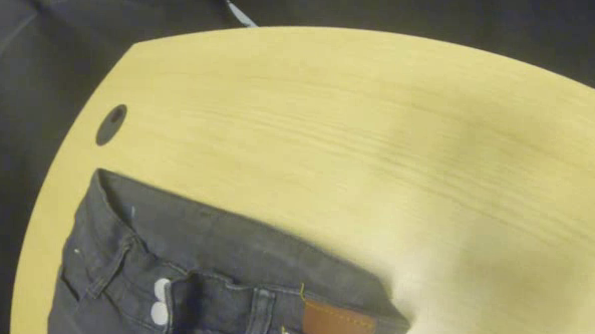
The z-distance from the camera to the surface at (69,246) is 0.25 m.
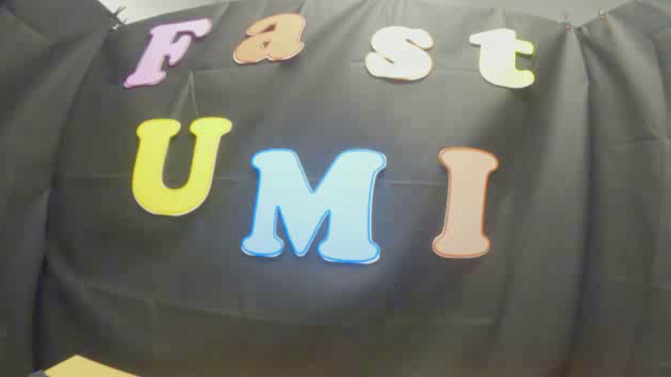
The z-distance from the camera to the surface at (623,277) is 0.57 m.
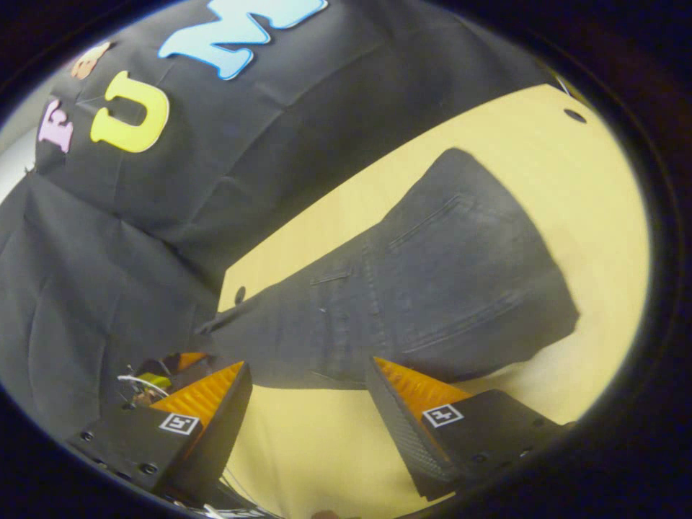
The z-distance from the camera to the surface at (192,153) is 0.54 m.
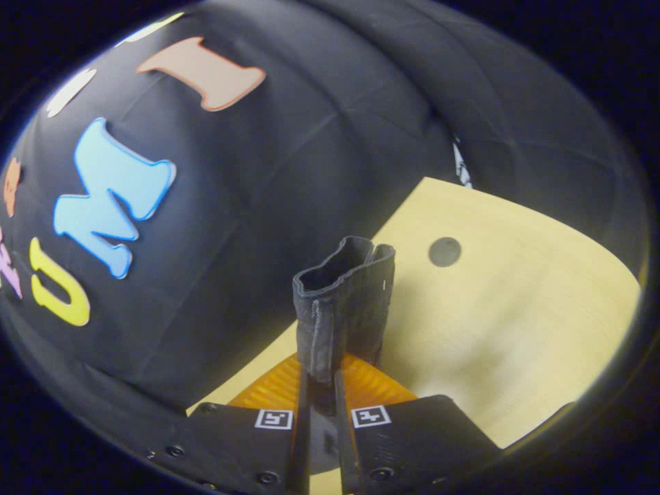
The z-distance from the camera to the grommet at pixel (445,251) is 0.32 m.
